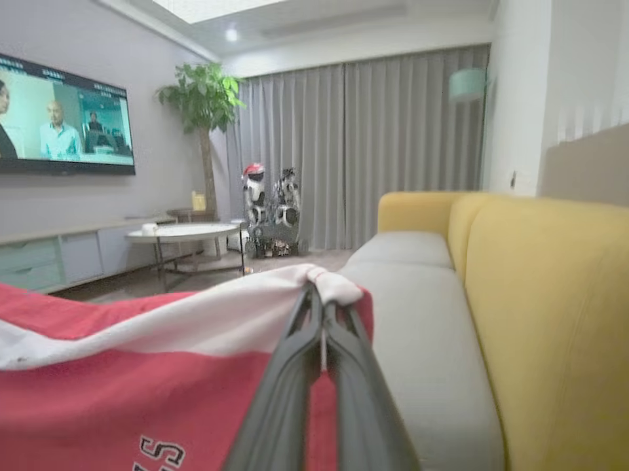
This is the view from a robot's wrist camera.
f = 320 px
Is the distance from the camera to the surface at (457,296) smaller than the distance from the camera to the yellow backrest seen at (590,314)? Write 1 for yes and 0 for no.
0

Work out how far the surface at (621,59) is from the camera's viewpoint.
Around 132.4 cm.

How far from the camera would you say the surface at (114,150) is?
Approximately 270.6 cm.

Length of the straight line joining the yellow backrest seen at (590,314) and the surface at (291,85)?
Just about 401.0 cm.

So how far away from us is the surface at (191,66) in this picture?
Maybe 361.3 cm.

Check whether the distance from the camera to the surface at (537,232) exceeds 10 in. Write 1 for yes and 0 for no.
1

